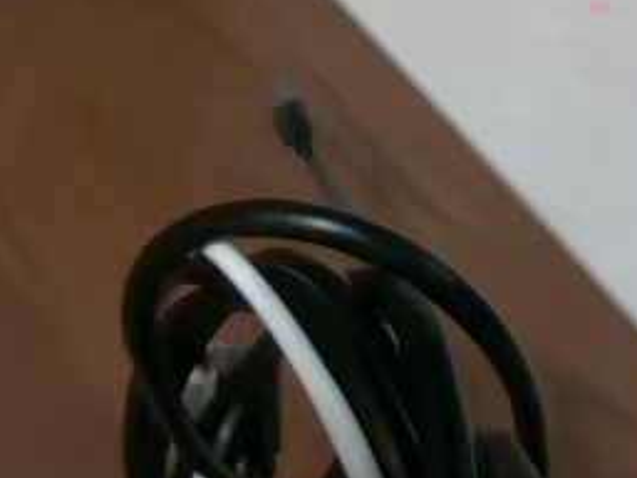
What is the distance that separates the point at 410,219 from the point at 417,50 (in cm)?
16.3

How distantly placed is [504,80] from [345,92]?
0.13 metres

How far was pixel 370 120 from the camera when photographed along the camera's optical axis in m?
0.63

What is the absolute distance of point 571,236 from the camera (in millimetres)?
598

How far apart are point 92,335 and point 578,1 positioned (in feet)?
1.22

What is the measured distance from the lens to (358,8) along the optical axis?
2.298 feet

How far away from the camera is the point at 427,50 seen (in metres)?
0.65

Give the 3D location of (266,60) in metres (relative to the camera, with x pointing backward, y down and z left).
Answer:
(-0.641, -0.141, 0.039)

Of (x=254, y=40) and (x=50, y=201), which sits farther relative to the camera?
(x=254, y=40)

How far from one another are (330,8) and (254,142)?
190 mm

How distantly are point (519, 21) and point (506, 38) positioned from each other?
0.059 ft

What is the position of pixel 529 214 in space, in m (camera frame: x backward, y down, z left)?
(-0.615, -0.019, -0.166)

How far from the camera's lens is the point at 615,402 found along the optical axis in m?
0.53

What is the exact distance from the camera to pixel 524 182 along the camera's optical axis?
0.62m

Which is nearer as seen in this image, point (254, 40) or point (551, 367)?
point (551, 367)

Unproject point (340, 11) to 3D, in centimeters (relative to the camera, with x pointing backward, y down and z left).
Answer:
(-70.8, -20.2, -2.1)

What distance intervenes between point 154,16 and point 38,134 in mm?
154

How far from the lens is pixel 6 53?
574mm

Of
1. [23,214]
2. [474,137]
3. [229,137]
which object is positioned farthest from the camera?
[474,137]

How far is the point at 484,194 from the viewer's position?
24.25 inches

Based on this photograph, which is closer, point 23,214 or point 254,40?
point 23,214

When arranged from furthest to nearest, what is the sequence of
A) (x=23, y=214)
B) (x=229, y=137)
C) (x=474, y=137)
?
(x=474, y=137)
(x=229, y=137)
(x=23, y=214)

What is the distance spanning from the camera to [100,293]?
482 millimetres
